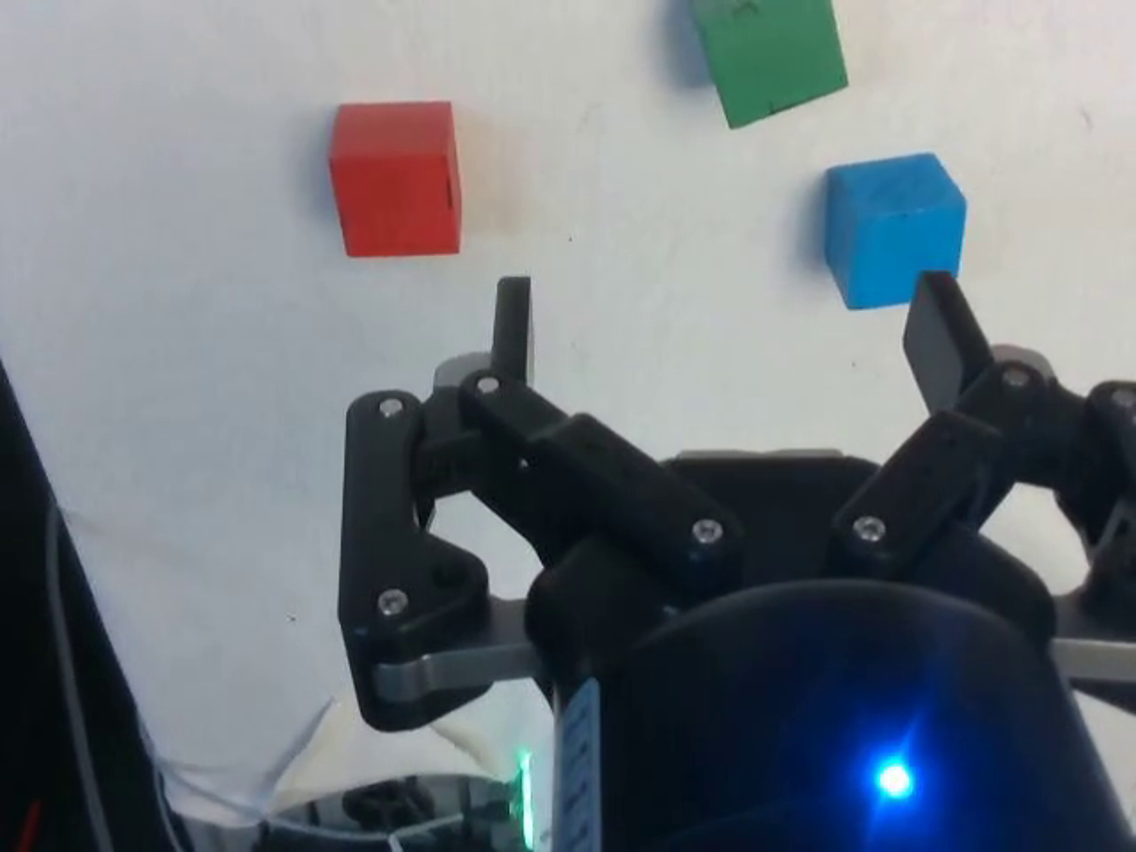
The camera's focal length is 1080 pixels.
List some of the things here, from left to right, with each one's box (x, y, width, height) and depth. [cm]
- red cube: [330, 101, 132, 156], 44.9 cm
- green cube: [694, 0, 154, 128], 42.8 cm
- blue cube: [825, 153, 142, 156], 47.8 cm

